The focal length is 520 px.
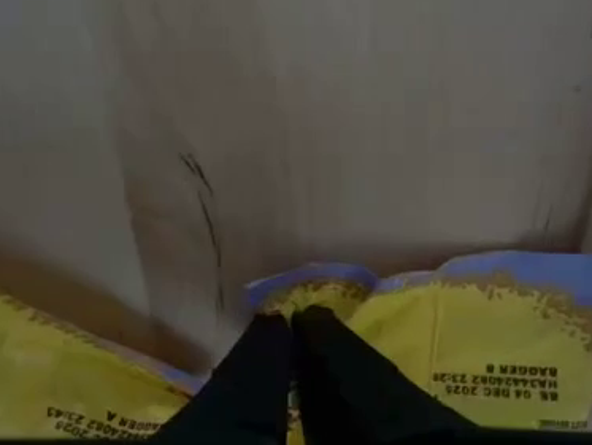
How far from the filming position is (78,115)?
0.078m

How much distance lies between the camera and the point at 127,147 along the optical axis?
8.2 cm

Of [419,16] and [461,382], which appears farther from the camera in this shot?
[461,382]

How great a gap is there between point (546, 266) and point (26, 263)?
10.1 centimetres

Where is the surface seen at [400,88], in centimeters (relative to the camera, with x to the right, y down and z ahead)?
(1.7, -2.2, 9.0)

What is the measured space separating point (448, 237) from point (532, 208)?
17 mm

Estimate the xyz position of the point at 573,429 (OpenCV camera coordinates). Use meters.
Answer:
(0.059, 0.045, 0.118)

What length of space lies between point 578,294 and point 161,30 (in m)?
0.096

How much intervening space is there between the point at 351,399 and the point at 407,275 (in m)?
0.044

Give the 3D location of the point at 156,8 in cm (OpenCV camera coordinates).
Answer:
(-2.1, -3.2, 7.5)

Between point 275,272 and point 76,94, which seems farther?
point 275,272

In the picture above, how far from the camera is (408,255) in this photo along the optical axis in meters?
0.105

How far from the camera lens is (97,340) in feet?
0.299

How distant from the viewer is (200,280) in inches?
3.81

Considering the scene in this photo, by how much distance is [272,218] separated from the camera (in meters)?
0.095

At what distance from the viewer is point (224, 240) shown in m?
0.094

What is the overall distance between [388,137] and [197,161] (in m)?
0.033

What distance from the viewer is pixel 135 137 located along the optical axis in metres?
0.082

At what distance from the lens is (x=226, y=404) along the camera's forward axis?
0.208 feet

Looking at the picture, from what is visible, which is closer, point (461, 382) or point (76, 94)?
point (76, 94)
